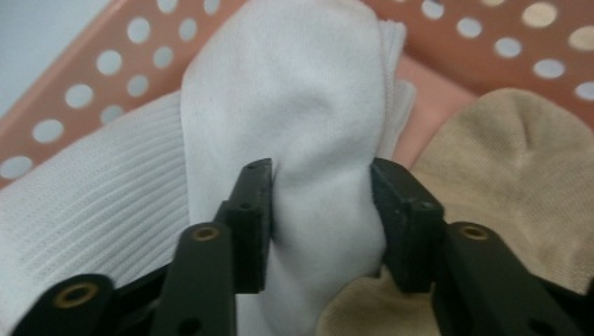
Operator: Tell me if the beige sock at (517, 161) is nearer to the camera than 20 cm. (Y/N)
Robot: Y.
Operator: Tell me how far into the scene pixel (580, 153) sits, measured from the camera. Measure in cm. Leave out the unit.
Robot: 10.2
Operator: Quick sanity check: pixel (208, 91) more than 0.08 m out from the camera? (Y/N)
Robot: Y.
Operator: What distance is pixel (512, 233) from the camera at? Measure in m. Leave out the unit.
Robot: 0.104
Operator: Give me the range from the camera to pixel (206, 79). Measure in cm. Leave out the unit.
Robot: 10.2
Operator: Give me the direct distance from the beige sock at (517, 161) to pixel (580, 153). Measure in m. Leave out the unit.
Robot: 0.018
